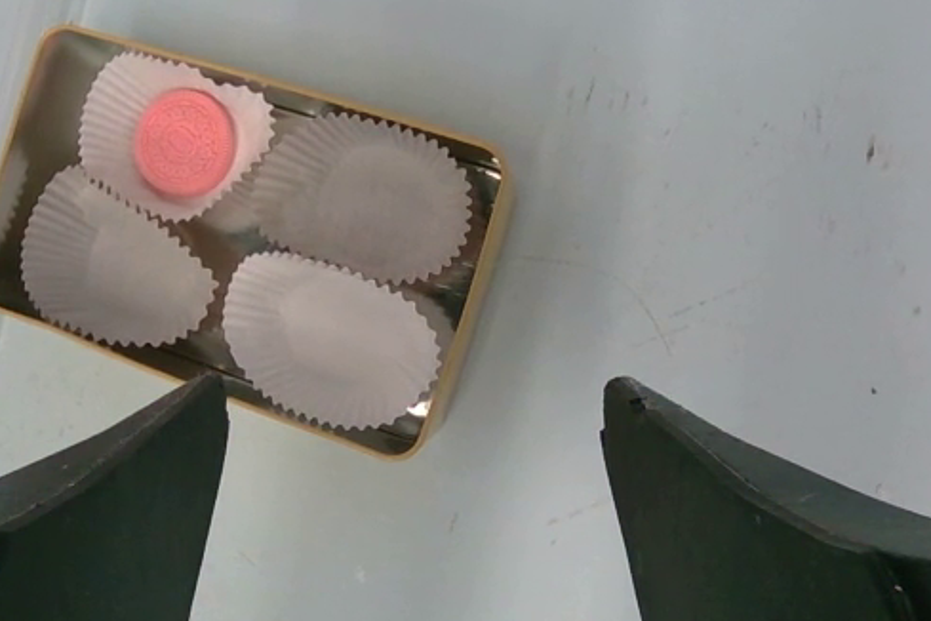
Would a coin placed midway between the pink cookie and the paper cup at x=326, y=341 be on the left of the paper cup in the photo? yes
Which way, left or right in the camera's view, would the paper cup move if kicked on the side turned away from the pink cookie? left
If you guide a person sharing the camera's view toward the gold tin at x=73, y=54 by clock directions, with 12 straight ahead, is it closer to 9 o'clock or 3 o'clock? 9 o'clock
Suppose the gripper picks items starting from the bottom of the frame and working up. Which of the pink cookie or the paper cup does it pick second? the pink cookie
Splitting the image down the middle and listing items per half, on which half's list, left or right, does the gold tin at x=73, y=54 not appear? right
